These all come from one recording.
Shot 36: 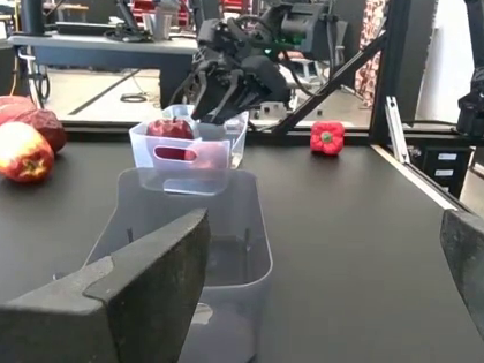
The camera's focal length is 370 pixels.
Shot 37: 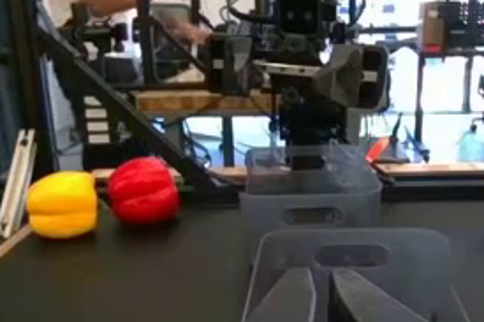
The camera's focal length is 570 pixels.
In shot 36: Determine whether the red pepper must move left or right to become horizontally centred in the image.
left

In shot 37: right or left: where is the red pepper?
left

